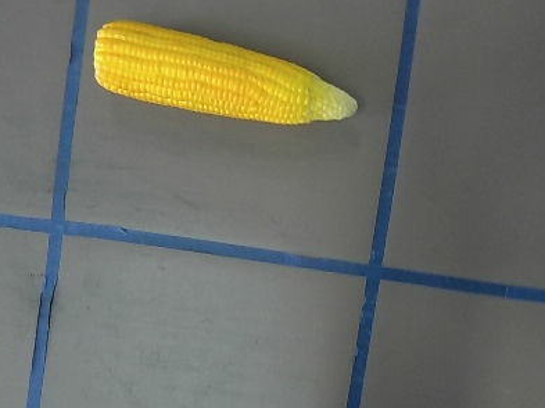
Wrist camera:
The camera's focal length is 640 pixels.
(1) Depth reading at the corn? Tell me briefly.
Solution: Somewhere near 431 mm.
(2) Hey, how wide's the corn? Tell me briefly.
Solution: Close to 48 mm.
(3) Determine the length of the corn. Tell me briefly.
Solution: It's 183 mm long.
